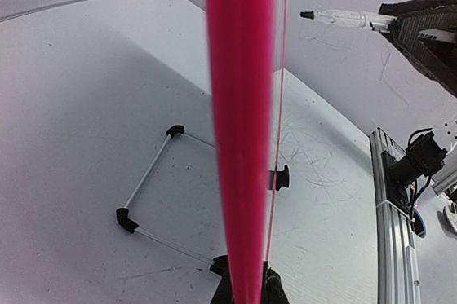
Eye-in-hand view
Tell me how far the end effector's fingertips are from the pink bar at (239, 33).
Approximately 9.0 centimetres.
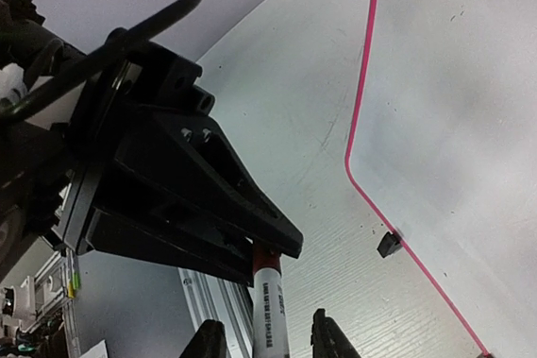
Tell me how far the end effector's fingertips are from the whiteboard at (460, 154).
Approximately 17.3 centimetres.
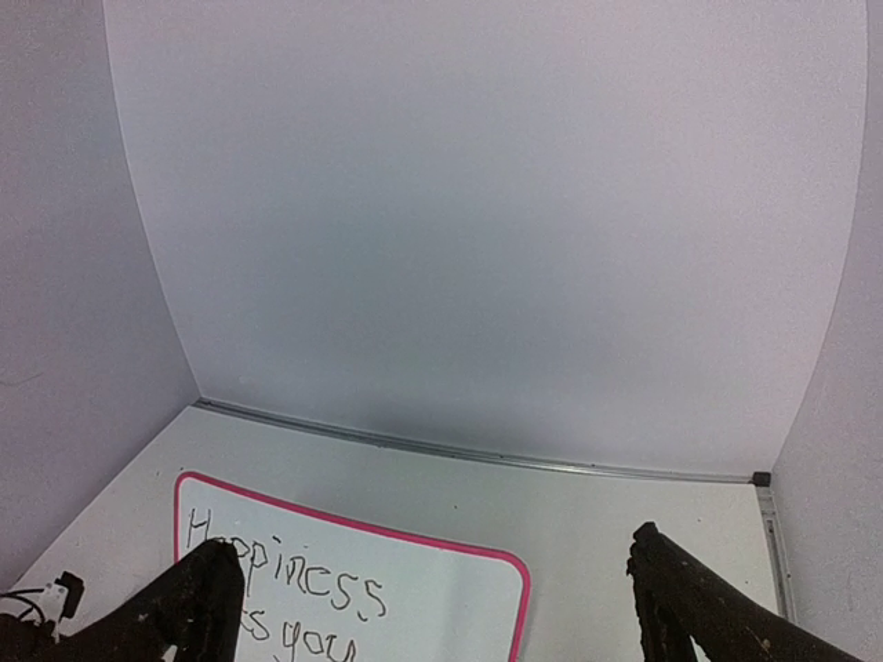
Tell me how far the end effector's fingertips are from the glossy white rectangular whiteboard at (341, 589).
Approximately 31.7 centimetres.
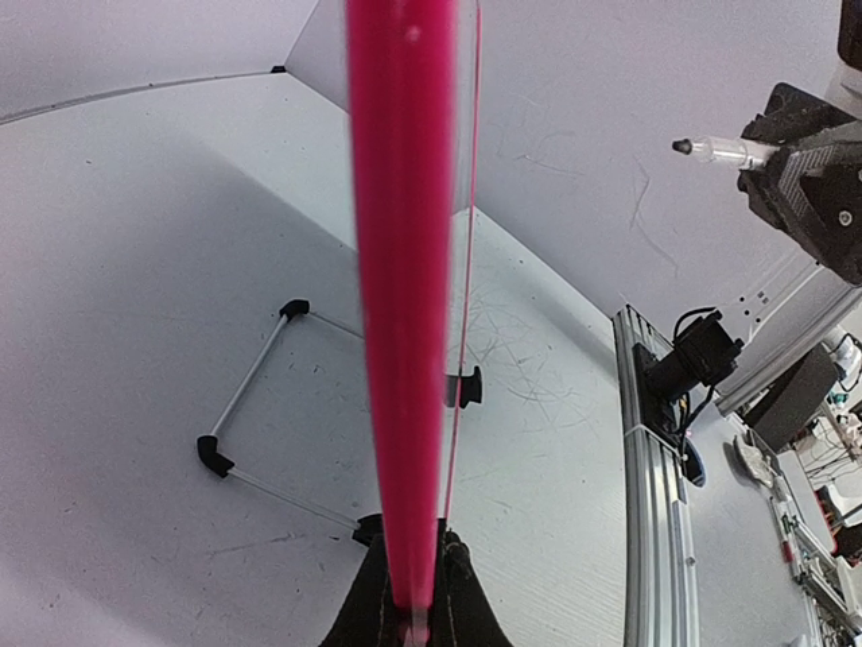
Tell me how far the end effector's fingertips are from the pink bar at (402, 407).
Approximately 6.8 centimetres.
